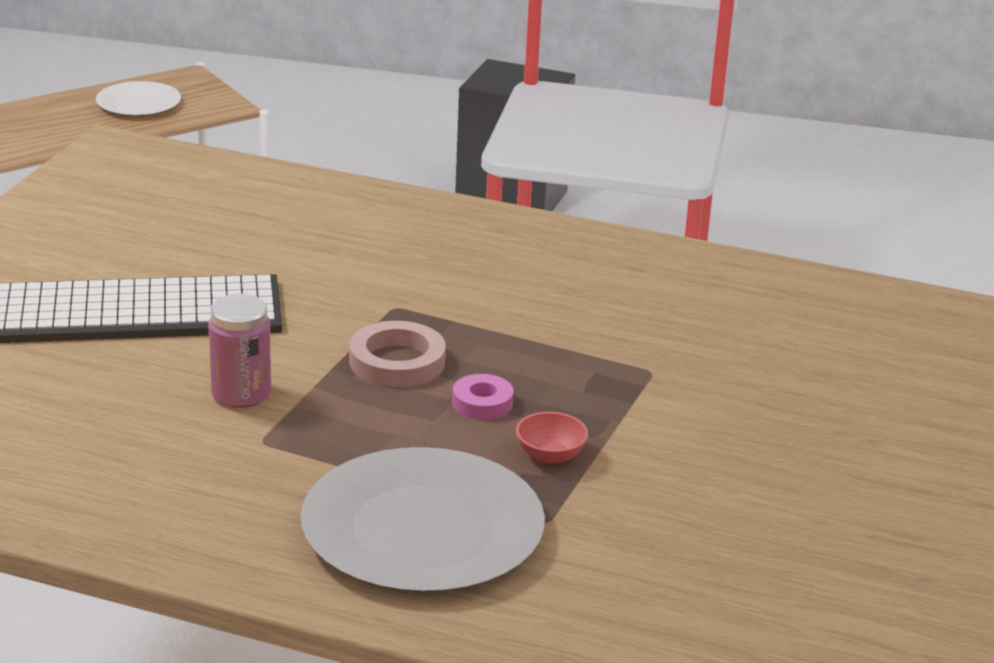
From the lens, the surface at (81,286) is about 8 ft away.
From the viewpoint, the surface at (377,33) is farther than the surface at (725,537) by approximately 10 ft.
The depth of the bowl at (551,436) is 7 ft.
Relative to the camera, the jar at (240,350) sits at a depth of 7 ft.
The surface at (231,284) appears at a camera distance of 8 ft.
